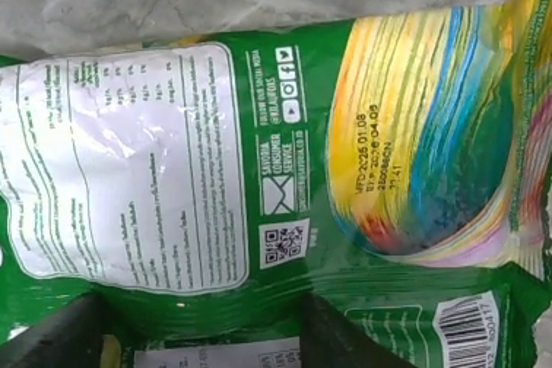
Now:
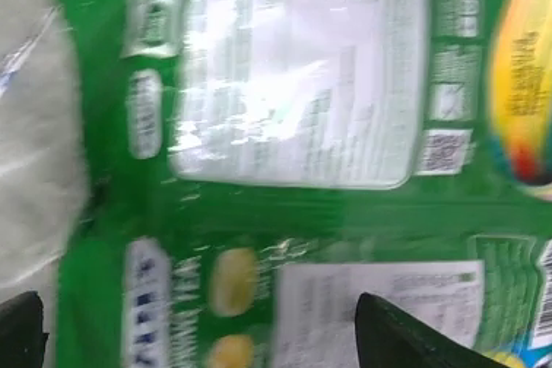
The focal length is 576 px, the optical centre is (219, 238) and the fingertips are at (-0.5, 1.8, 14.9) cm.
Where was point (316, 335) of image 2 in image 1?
out of view
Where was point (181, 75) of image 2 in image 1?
out of view
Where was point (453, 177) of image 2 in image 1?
[301, 264]
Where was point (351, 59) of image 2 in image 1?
[152, 168]
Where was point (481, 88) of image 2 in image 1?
[314, 175]
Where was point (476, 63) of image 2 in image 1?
[304, 150]
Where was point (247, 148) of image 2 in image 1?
[75, 257]
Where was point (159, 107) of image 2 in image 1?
out of view
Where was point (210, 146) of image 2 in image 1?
[44, 256]
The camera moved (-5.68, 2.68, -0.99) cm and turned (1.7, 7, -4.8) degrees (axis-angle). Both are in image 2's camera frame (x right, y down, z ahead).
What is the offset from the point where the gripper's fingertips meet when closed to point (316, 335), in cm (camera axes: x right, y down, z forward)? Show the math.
In image 1: out of view, so can't triangulate
Estimated depth ≈ 15.5 cm
Right of the camera = (x - centre x) × depth / focal length = (316 - 219) × 15.5 / 576 = 2.6 cm
Down from the camera = (y - centre y) × depth / focal length = (335 - 238) × 15.5 / 576 = 2.6 cm
From the fingertips = (right, down, depth) - fingertips = (2.6, 2.6, 15.5) - (-0.5, 1.8, 14.9) = (3.1, 0.8, 0.6) cm
Would closing now pinch that exact spot? maybe
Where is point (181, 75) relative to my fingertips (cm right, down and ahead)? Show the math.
In image 1: out of view, so can't triangulate
Estimated depth ≈ 13.1 cm
Right of the camera = (x - centre x) × depth / focal length = (181 - 219) × 13.1 / 576 = -0.9 cm
Down from the camera = (y - centre y) × depth / focal length = (75 - 238) × 13.1 / 576 = -3.7 cm
From the fingertips = (right, down, depth) - fingertips = (-0.9, -3.7, 13.1) - (-0.5, 1.8, 14.9) = (-0.4, -5.5, -1.8) cm
Would closing now pinch that exact spot? no
